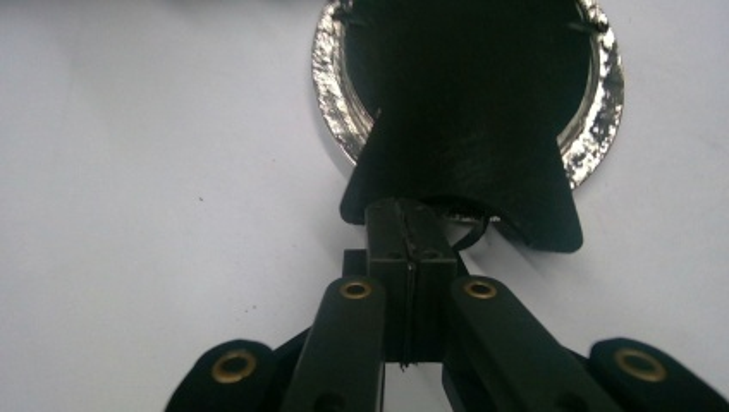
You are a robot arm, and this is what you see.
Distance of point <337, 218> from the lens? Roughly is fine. The z-distance from the camera to point <337, 218> is 13 centimetres.
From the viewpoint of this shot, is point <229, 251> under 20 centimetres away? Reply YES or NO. YES
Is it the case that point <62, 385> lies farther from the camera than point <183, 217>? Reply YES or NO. NO
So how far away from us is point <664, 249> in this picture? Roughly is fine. The range from the camera to point <664, 249> is 12 centimetres.
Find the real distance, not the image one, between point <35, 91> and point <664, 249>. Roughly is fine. The distance from point <35, 91> to point <664, 249> is 25 centimetres.
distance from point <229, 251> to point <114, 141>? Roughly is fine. The distance from point <229, 251> to point <114, 141> is 7 centimetres.
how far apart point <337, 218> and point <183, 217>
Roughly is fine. The distance separating point <337, 218> and point <183, 217> is roughly 5 centimetres.
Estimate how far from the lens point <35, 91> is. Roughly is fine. Point <35, 91> appears at a camera distance of 15 centimetres.
